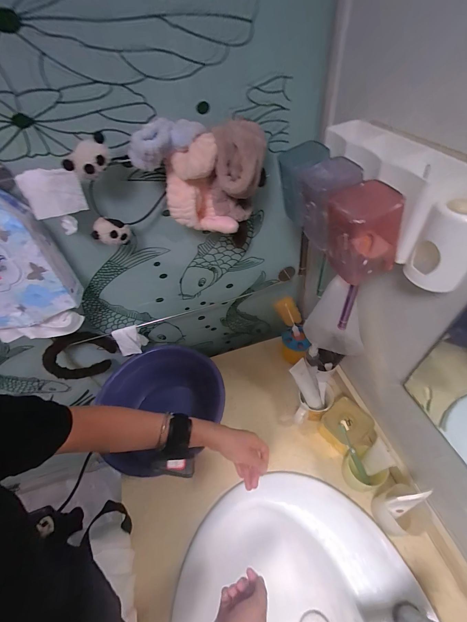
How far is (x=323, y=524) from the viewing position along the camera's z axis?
556 mm

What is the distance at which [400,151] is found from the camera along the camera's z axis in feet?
1.149

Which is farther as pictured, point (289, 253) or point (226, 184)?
point (289, 253)

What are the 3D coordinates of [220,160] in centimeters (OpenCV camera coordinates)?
(-2.1, -24.9, 44.7)

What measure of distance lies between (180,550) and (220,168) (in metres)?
0.750

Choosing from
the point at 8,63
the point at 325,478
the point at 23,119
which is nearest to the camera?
the point at 8,63

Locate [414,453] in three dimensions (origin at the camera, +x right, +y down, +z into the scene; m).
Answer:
(0.389, 0.306, 0.581)

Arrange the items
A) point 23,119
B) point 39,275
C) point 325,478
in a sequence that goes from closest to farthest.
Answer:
1. point 23,119
2. point 39,275
3. point 325,478

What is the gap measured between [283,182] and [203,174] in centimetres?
13.7

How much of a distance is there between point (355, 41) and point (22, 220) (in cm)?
65.9

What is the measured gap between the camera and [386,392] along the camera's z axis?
2.066ft

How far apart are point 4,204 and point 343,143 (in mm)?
524

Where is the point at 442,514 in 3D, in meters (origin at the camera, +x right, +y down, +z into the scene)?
(0.399, 0.389, 0.516)

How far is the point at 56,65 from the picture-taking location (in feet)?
1.253

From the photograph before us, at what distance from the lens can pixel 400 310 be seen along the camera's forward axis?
450mm

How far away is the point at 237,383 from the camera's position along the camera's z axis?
0.805 metres

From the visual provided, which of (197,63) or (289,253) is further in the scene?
(289,253)

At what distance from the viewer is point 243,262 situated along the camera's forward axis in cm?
71.5

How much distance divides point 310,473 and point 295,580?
247 mm

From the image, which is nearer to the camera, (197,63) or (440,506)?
(197,63)

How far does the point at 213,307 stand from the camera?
2.590 feet

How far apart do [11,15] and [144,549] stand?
35.73 inches

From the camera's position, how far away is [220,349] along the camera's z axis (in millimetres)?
933
